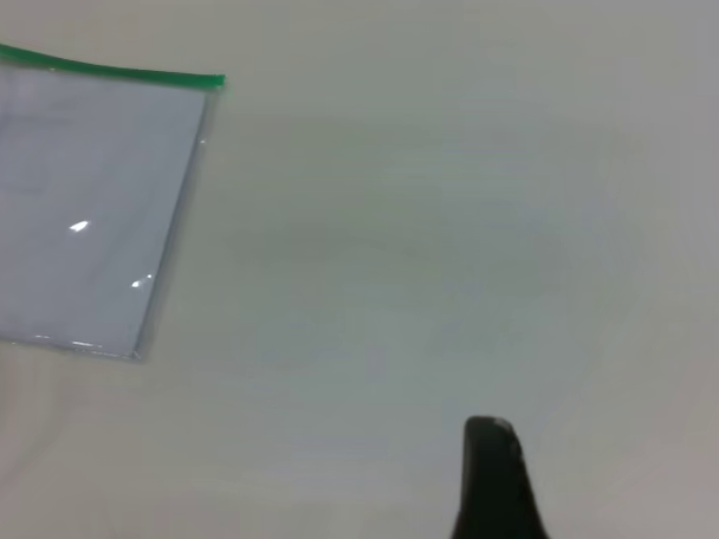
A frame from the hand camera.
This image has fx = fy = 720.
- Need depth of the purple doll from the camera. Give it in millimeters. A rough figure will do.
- can't see any purple doll
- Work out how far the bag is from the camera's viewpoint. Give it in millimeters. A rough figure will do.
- 537 mm
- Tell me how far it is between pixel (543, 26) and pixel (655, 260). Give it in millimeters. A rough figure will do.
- 221 mm
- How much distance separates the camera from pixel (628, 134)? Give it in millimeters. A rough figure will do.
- 560 mm
